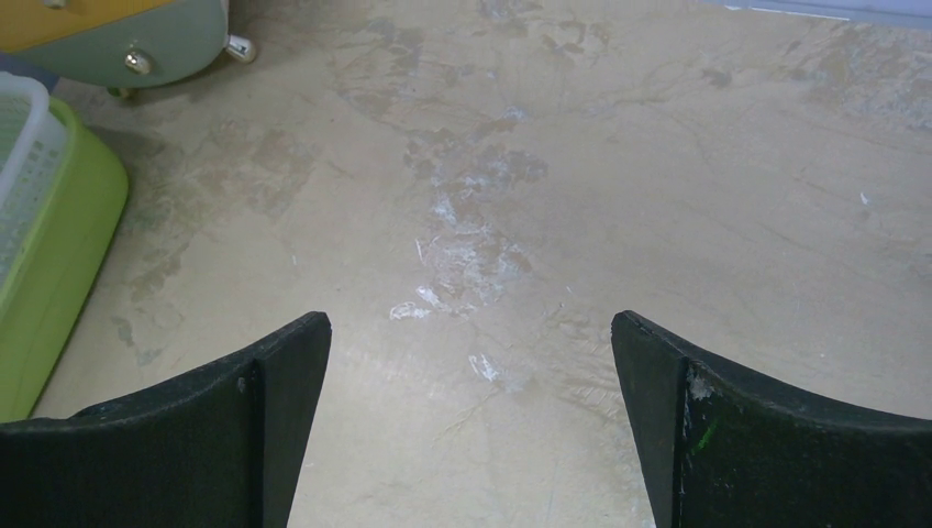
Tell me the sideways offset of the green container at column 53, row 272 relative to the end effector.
14.4 inches to the left
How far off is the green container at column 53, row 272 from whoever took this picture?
16.0 inches
